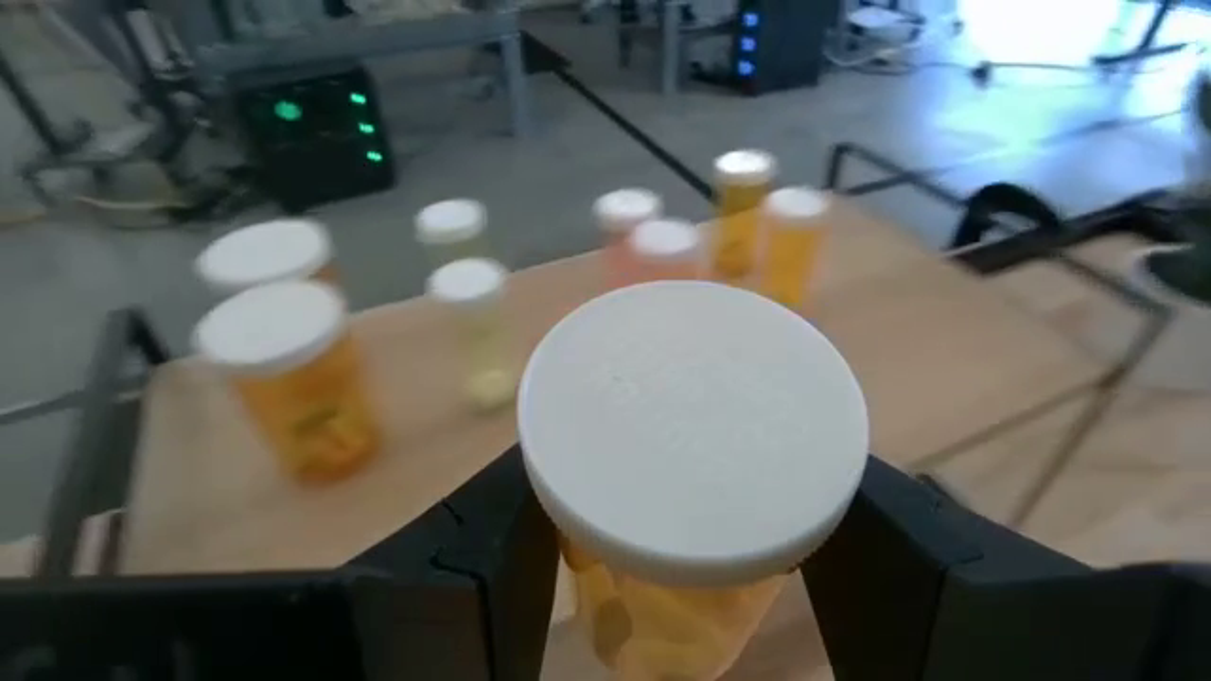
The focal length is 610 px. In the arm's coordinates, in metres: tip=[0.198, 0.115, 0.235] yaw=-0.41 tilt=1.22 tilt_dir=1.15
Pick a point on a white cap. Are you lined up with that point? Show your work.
White cap: at (691, 454)
Where the gripper would land if it went straight down: (668, 453)
Offset right in the picture ≈ -0.002 m
Offset up in the picture ≈ -0.024 m
Picture right, in the arm's axes = (cos(yaw), sin(yaw)) = (cos(-0.41), sin(-0.41)) = (0.917, -0.399)
Picture up, in the arm's axes = (-sin(yaw), cos(yaw)) = (0.399, 0.917)
Move = offset right · picture right + offset up · picture up = -0.002 · (0.917, -0.399) + (-0.024) · (0.399, 0.917) = (-0.011, -0.021) m
Target = tip + move = (0.198, 0.115) + (-0.011, -0.021) = (0.187, 0.094) m
Distance to move = √((-0.011)² + (-0.021)²) = 0.024 m
Lined up (within 0.02 m)? 0.024 ≥ 0.02, so no
